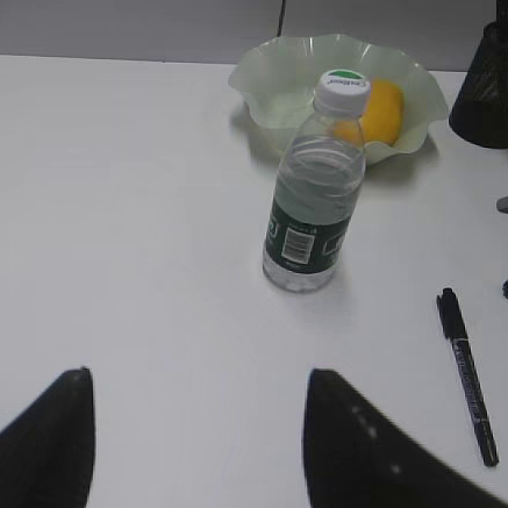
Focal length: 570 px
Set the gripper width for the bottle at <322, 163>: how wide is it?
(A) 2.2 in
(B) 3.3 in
(A)
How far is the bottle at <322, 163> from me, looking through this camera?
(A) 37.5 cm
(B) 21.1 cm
(A)
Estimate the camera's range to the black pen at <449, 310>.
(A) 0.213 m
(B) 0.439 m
(B)
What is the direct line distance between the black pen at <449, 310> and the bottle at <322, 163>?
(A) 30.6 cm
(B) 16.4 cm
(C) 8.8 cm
(B)
